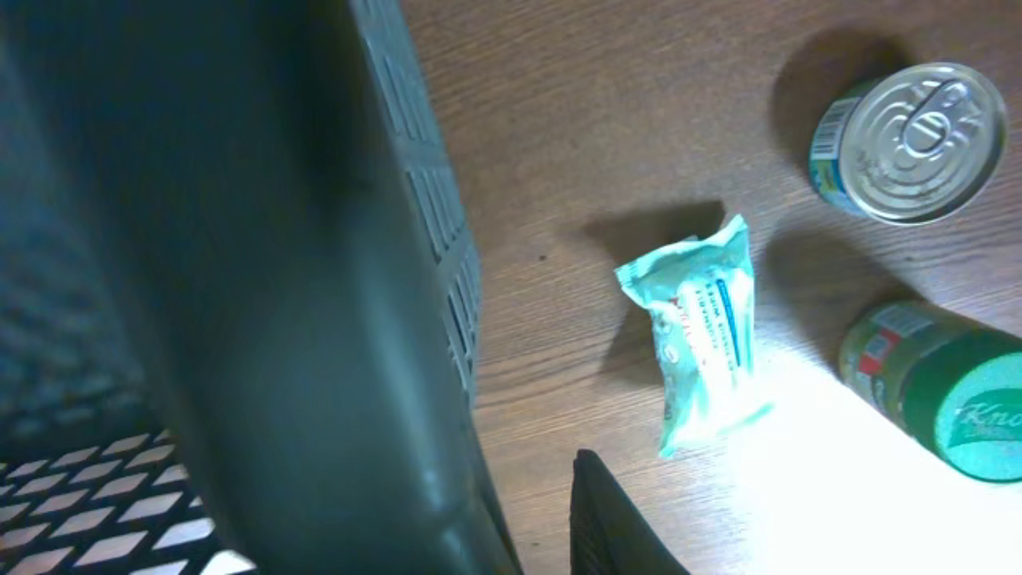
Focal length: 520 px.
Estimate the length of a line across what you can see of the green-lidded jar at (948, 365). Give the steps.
Real span ≈ 6.5 cm
Endpoints: (919, 444), (966, 319)
Span in pixels = √((966 − 919)² + (444 − 319)²) = 134 px
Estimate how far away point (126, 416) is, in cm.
32.4
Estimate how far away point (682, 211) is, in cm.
29.6
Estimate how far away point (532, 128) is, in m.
0.290
